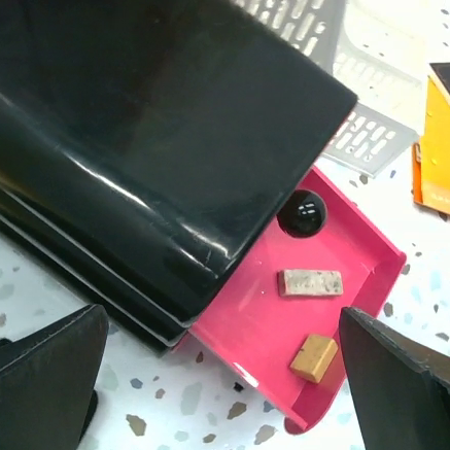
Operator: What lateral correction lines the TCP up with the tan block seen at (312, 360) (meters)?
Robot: It's 0.057 meters to the right.
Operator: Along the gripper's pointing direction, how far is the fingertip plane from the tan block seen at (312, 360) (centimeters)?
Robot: Around 5.1 centimeters to go.
